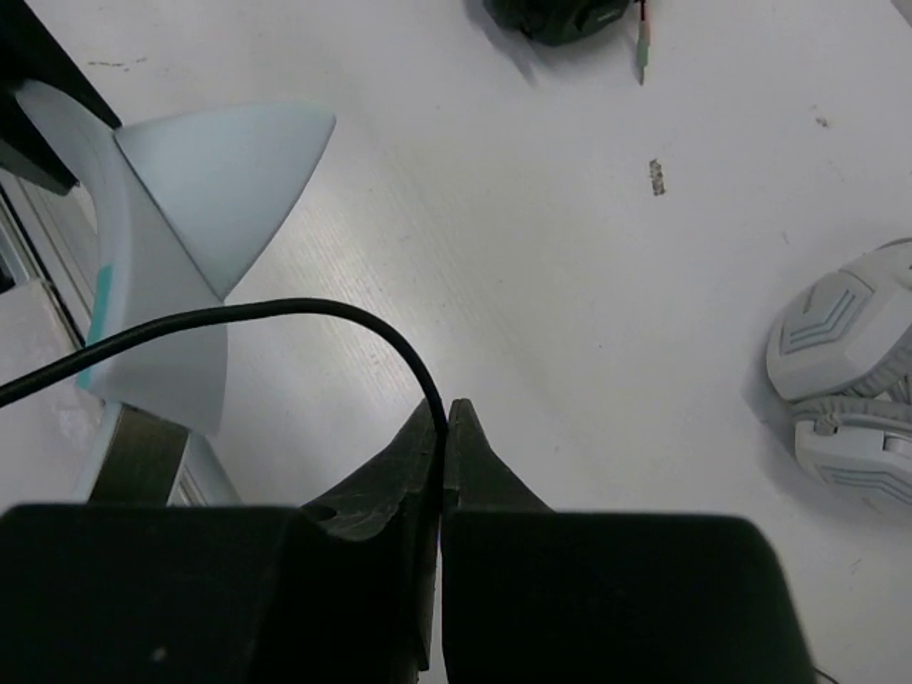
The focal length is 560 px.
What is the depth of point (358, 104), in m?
0.427
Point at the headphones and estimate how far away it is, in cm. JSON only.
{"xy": [841, 342], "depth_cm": 34.2}
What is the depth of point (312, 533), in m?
0.037
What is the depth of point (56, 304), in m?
0.370
